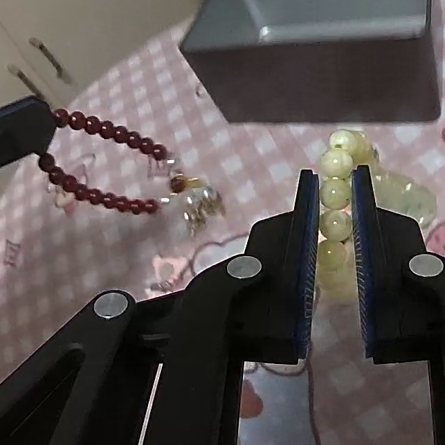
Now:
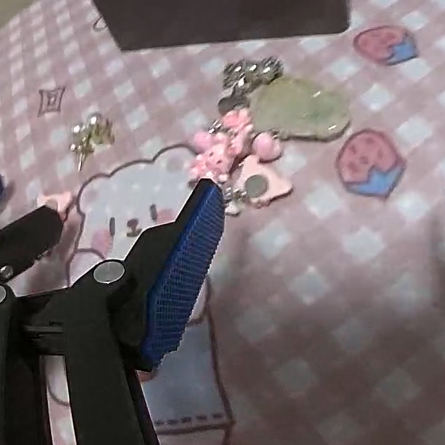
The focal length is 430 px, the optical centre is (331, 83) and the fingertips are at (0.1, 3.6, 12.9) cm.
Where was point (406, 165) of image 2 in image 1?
out of view
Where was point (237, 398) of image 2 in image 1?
[325, 434]
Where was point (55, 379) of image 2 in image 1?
[152, 392]
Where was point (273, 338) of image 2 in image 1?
[360, 390]
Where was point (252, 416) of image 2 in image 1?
out of view
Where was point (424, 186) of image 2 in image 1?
out of view
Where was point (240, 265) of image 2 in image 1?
[337, 331]
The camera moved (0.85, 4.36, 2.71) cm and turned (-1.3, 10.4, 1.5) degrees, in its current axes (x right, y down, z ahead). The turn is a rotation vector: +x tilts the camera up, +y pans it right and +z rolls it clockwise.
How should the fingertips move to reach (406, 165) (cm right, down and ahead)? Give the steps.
Match in image 1: out of view, so can't triangulate
Depth ≈ 17.1 cm
Right of the camera = (x - centre x) * depth / focal length = (406 - 331) * 17.1 / 430 = 3.0 cm
Down from the camera = (y - centre y) * depth / focal length = (165 - 83) * 17.1 / 430 = 3.3 cm
Offset = (right, down, depth) - fingertips = (3.0, 3.3, 17.1) - (0.1, 3.6, 12.9) = (2.9, -0.3, 4.2) cm
Between the fingers? no
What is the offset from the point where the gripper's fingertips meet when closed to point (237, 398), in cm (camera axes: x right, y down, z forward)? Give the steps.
Match in image 1: (325, 434)
Lens distortion: too large to triangulate
Depth ≈ 11.7 cm
Right of the camera ≈ -3.3 cm
Down from the camera ≈ 10.9 cm
Offset = (right, down, depth) - fingertips = (-3.3, 10.9, 11.7) - (0.1, 3.6, 12.9) = (-3.4, 7.3, -1.2) cm
Between the fingers? no
